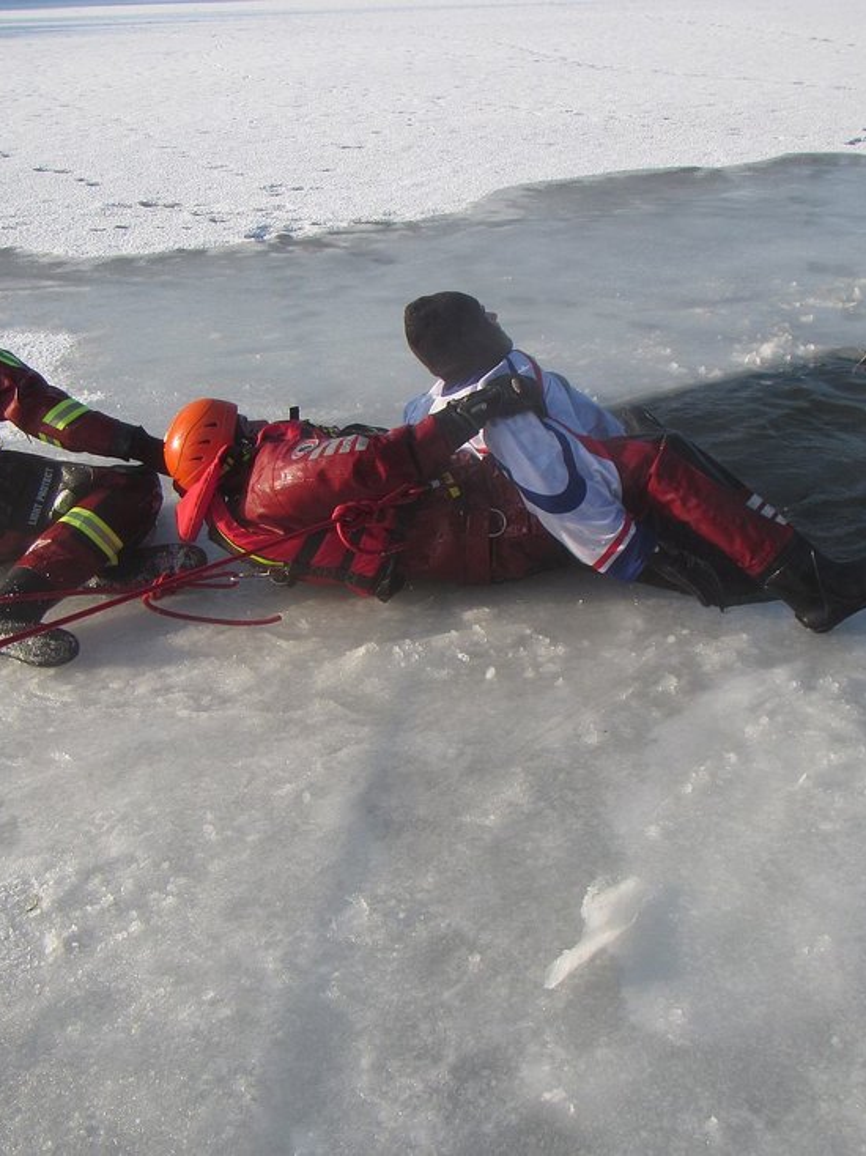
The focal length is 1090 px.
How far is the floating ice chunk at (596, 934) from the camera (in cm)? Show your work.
Opposite edges: (644, 882), (545, 988)
Real size ≈ 23.2 cm
Size in pixels = √((644 - 545)² + (988 - 882)²) = 145 px
Distance from the camera = focal length × real size / size in pixels = 1090 × 23.2 / 145 = 174.4 cm
